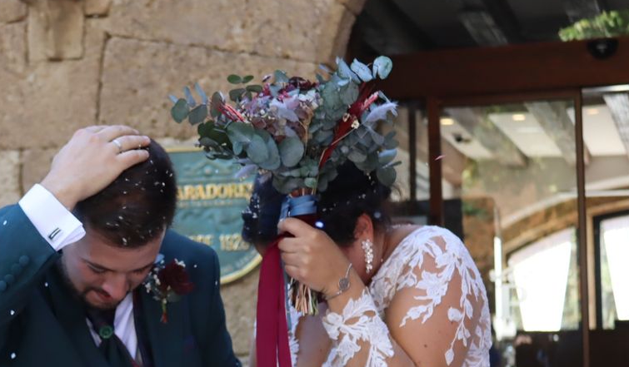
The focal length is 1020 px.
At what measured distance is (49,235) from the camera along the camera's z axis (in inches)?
81.2

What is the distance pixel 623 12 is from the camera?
17.5ft

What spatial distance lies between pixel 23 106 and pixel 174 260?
2.36 meters

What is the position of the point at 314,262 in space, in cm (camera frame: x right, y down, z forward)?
(0, 18, 236)

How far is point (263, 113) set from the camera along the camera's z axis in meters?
2.29

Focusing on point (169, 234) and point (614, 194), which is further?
point (614, 194)

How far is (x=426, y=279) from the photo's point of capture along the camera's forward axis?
2497mm

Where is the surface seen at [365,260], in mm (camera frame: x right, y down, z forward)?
(132, 199, 2647)

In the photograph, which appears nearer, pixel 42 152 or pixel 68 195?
pixel 68 195

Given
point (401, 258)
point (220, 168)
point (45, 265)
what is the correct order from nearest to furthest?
1. point (45, 265)
2. point (401, 258)
3. point (220, 168)

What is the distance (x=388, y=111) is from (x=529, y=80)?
8.94 ft

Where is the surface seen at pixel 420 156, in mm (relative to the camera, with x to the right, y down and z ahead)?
(544, -137, 5254)

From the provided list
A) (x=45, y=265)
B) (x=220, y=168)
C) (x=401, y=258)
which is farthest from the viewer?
(x=220, y=168)

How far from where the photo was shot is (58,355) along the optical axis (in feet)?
7.51

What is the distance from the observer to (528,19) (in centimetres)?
571

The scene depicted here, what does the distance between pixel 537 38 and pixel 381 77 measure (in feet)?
11.4

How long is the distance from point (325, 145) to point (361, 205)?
28cm

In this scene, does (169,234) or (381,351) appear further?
(169,234)

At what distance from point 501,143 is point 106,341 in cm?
332

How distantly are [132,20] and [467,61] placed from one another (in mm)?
1657

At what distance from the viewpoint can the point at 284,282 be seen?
2.56m

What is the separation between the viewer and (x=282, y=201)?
2532mm

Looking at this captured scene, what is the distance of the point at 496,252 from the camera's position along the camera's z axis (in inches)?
213
